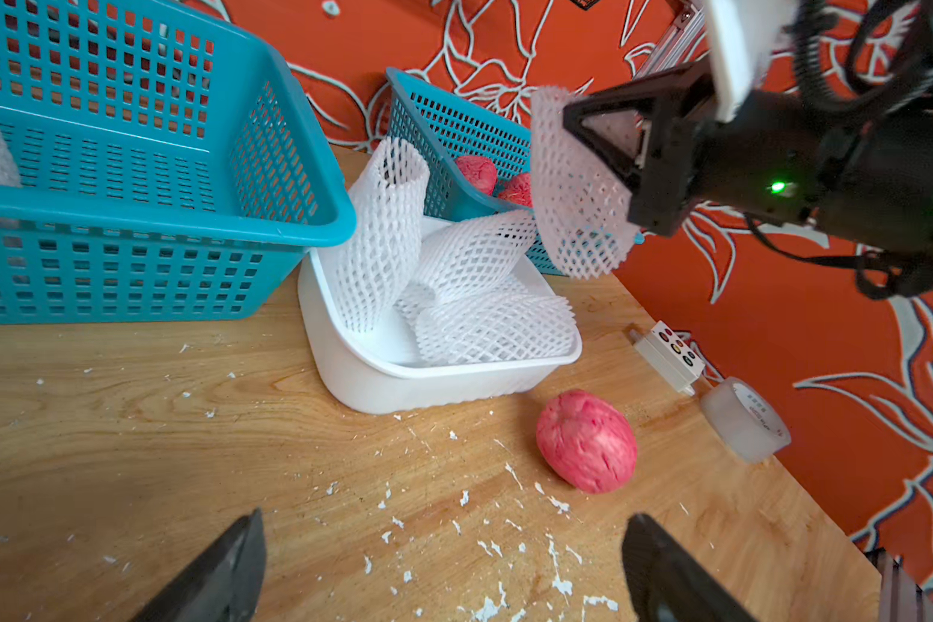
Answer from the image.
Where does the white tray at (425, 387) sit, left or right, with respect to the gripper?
Left!
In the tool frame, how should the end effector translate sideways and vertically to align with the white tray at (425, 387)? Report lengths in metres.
You'd move 0.014 metres left and 0.080 metres down.
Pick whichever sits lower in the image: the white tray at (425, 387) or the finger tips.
In the image, the finger tips appear lower than the white tray at (425, 387).
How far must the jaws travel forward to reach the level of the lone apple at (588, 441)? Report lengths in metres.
0.159 metres or so.
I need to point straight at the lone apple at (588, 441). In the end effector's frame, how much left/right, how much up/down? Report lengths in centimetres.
You'd move 10.3 centimetres right and 12.8 centimetres down.
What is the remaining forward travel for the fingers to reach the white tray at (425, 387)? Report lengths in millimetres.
About 156 millimetres, forward only.
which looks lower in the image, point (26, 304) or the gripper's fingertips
In the image, the gripper's fingertips appear lower than point (26, 304).
